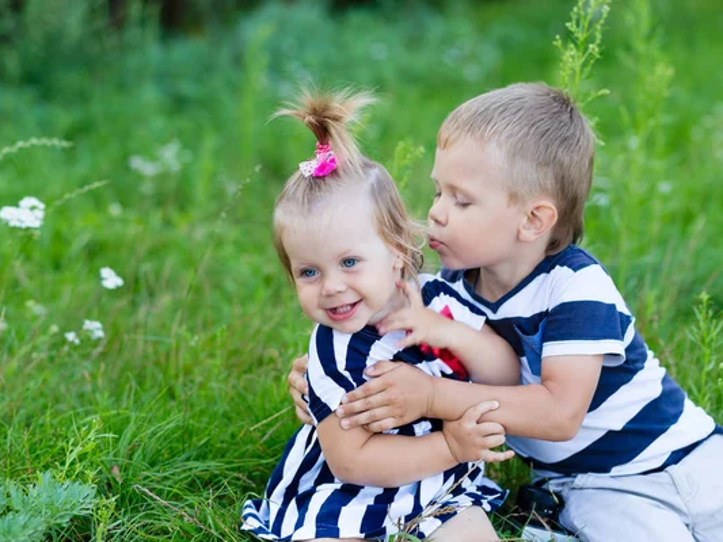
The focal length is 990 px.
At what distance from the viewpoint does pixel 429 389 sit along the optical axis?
2.18 m

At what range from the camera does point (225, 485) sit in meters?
2.49

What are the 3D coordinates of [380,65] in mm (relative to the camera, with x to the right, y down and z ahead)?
(130, -1403, 6745)

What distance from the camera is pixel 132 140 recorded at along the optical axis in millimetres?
5230

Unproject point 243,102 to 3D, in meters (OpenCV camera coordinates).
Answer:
(-0.57, -0.82, 4.81)

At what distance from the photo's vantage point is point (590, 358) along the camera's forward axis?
217cm

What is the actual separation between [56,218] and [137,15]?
2.57m

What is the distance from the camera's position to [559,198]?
2.28 metres

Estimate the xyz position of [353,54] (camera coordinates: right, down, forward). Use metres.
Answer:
(-0.06, -1.49, 6.80)

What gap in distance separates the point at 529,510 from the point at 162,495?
0.94 meters

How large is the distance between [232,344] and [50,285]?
1005mm

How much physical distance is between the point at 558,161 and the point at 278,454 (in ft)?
3.51

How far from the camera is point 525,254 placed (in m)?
2.33

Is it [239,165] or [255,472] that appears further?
[239,165]

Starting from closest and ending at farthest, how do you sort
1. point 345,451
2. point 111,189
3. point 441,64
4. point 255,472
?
point 345,451, point 255,472, point 111,189, point 441,64

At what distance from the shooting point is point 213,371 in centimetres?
291

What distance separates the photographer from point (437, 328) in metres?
2.24

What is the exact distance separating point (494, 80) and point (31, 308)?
429 cm

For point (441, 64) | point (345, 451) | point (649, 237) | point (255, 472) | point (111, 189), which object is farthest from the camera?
point (441, 64)

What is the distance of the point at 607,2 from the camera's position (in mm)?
2574

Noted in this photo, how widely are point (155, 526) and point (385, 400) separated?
63cm

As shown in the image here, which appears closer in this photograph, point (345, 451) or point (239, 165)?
point (345, 451)

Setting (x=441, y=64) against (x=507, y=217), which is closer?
(x=507, y=217)
